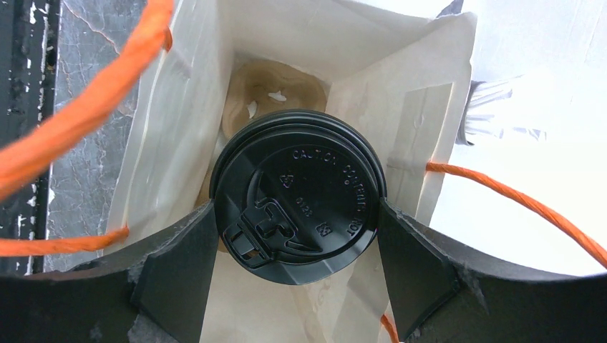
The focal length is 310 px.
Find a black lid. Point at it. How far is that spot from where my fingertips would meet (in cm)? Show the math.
Where the fingertips would meet: at (298, 207), depth ~ 15.0 cm
Black lid: at (298, 182), depth ~ 14.1 cm
Forward = object depth - fingertip depth = 14.1 - 15.0 = -0.9 cm
Right of the fingertips ~ 0.0 cm
Down from the fingertips ~ -1.2 cm
Straight-line distance = sqrt(forward**2 + right**2 + down**2) = sqrt((-0.9)**2 + 0.0**2 + (-1.2)**2) = 1.5 cm
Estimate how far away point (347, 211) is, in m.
0.14
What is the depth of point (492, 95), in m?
0.44
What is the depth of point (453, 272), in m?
0.07
